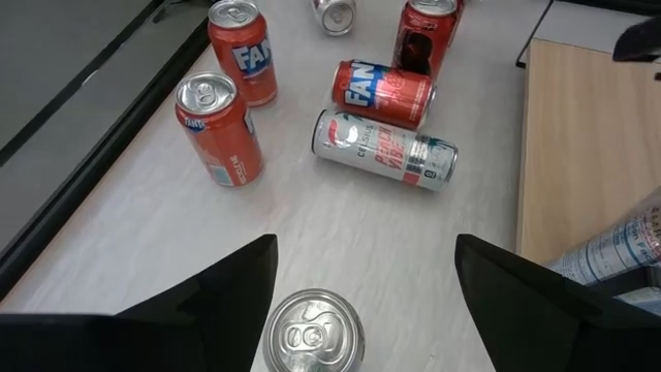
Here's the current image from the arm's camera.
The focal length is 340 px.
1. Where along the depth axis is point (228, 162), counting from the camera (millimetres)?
It's roughly 345 millimetres from the lens.
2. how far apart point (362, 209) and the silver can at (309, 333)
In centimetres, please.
About 20.1 centimetres.
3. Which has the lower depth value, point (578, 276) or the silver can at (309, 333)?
It looks like the silver can at (309, 333) is nearer.
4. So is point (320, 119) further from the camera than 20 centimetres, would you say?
Yes.
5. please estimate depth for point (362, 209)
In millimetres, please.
It's roughly 385 millimetres from the lens.
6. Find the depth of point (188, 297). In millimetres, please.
It's about 64 millimetres away.
